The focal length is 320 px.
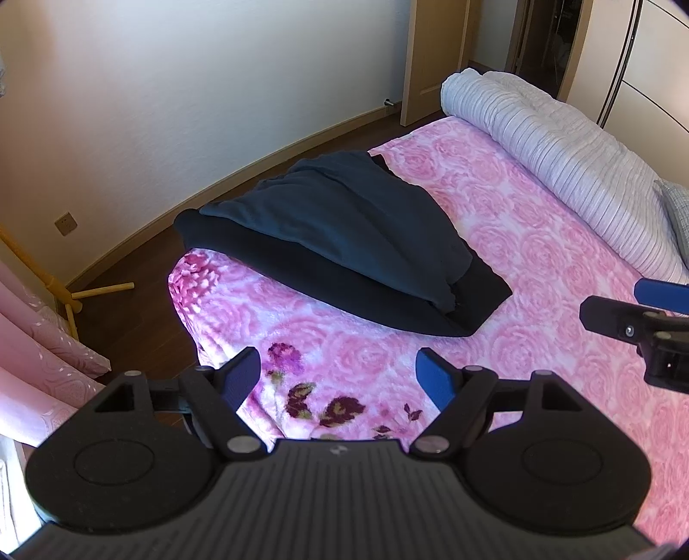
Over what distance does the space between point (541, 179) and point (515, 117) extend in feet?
0.56

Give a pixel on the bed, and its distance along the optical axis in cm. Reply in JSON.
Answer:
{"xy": [538, 267], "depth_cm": 57.3}

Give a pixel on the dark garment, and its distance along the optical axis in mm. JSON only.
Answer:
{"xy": [344, 232], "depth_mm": 465}

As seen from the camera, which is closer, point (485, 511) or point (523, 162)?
point (485, 511)

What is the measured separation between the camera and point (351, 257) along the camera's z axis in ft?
1.50

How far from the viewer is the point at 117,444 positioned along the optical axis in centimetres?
5.3

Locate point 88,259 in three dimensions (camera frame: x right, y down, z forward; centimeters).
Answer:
(-101.7, -10.5, 98.3)

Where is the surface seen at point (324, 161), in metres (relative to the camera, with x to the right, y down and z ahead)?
(-0.036, -0.228, 0.560)

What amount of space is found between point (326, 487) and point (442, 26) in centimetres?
154.2

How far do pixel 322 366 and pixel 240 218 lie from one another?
0.814 ft

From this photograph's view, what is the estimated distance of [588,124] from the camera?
28.11 inches

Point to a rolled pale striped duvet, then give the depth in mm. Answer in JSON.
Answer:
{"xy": [560, 159], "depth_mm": 602}

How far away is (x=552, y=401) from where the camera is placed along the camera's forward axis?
0.256 ft

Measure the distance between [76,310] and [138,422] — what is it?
136.3 cm

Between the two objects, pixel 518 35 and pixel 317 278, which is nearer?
pixel 317 278

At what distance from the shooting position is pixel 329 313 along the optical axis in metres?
0.48

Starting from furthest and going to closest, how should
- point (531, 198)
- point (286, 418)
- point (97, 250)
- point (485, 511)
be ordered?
point (97, 250)
point (531, 198)
point (286, 418)
point (485, 511)

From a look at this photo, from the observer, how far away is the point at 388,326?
0.46 meters

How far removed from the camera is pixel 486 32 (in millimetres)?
1408

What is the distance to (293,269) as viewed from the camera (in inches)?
17.84
